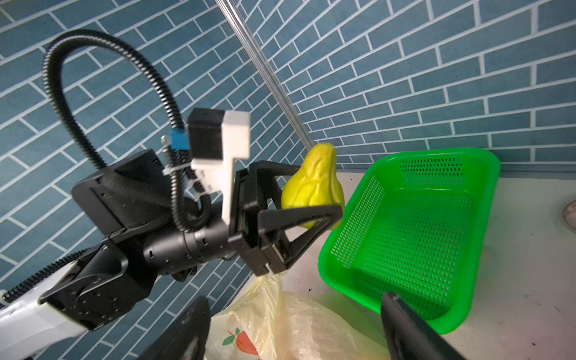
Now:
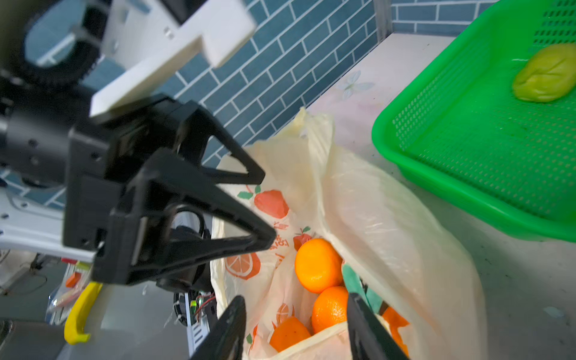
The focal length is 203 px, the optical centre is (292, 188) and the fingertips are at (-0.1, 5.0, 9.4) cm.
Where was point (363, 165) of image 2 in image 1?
[304, 307]
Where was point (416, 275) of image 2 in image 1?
out of view
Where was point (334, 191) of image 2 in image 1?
[285, 333]
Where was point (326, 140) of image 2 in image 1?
[275, 296]
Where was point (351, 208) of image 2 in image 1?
[296, 346]
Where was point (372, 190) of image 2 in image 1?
[308, 328]
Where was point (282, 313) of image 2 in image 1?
out of view
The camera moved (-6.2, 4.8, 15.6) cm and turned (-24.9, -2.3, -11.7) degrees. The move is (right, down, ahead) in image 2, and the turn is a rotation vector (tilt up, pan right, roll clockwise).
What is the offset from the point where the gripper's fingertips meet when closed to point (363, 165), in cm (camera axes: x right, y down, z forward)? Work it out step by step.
Same point in image 1: (304, 307)
Lens distortion: small
Without the rotation = (304, 307) rotated by (24.9, 2.3, 11.7) degrees = (297, 209)
Shift in x = 297 − 363 = -66 px
Pixels from centre = 297 − 292 = 5 px
Depth = (focal length × move right − pixels from centre × move ahead) ÷ shift = (203 × (-6.2) − 5 × 15.6) ÷ (-66) = (-1258.6 − 78) ÷ (-66) = -1336.6 ÷ (-66) = 20.3 cm
Right of the camera ≈ 7.1 cm
Down from the camera ≈ -2.1 cm
From the fingertips = (right, down, depth) − fingertips = (7.1, -2.1, 20.3) − (-0.1, 5.0, 9.4) = (7.2, -7.1, 10.9) cm
Between the fingers? no
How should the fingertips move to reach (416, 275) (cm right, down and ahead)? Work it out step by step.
Same point in image 1: out of view, so can't triangulate
Depth by eye ≈ 14.3 cm
Right of the camera ≈ 8.7 cm
Down from the camera ≈ 5.7 cm
From the fingertips = (right, down, depth) − fingertips = (8.7, 5.7, 14.3) − (-0.1, 5.0, 9.4) = (8.8, 0.7, 4.9) cm
Between the fingers? no
